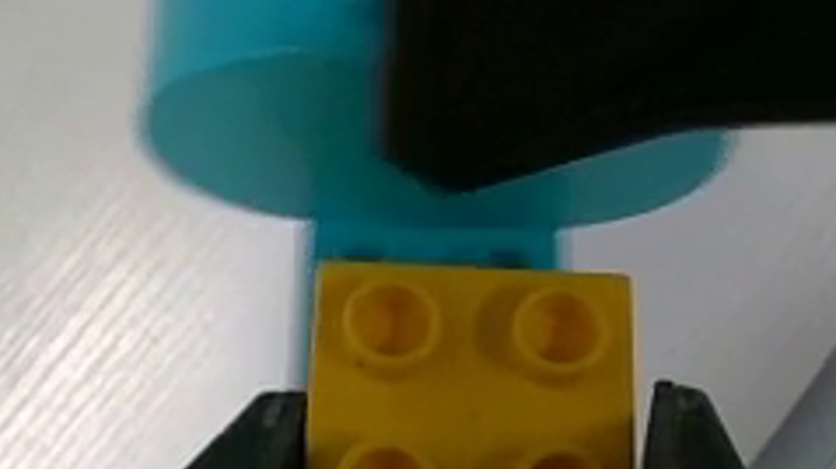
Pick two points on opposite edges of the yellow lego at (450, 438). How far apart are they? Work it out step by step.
Physical size ≈ 3.1 cm
Opposite edges: (310, 435), (632, 442)
Size in the image = √((632 - 310)² + (442 - 435)²) = 322 px
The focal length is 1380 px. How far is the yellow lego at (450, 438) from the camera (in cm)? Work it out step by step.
Distance = focal length × physical size / size in the image = 1380 × 3.1 / 322 = 13.3 cm
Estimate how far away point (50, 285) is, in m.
0.318
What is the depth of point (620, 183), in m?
0.150
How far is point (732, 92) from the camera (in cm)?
11.9
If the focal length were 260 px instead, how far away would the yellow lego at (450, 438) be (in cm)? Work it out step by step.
Distance = focal length × physical size / size in the image = 260 × 3.1 / 322 = 2.5 cm
